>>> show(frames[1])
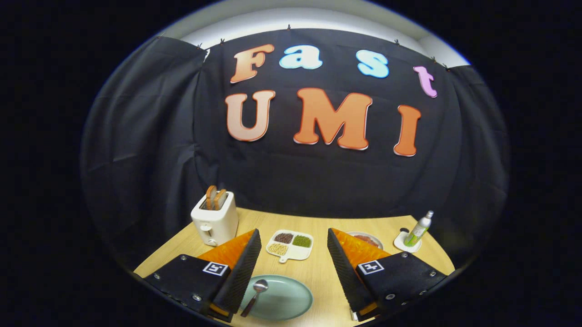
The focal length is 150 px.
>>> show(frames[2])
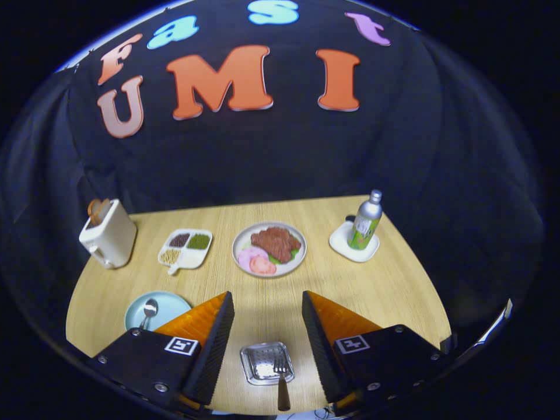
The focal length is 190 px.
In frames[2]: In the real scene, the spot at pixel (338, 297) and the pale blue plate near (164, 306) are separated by 41.6 cm, point to point.
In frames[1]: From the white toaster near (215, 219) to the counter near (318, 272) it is 37.0 cm.
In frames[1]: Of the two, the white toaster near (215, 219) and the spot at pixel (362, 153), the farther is the spot at pixel (362, 153).
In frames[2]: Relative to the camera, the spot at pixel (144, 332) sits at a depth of 5.4 cm.
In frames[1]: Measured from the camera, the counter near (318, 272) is 34.6 cm away.
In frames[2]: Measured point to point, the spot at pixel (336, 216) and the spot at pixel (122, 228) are 74.4 cm apart.
